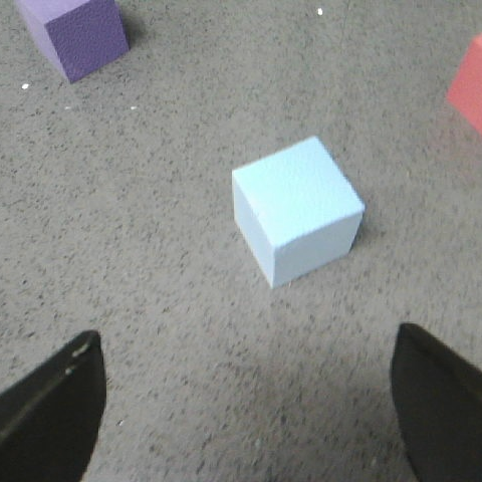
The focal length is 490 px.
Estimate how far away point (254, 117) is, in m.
0.399
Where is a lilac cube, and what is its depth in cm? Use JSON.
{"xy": [80, 35], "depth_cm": 39.1}
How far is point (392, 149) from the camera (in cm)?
38.3
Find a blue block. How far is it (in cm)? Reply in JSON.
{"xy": [298, 211], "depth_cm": 28.7}
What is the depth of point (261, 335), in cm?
31.4
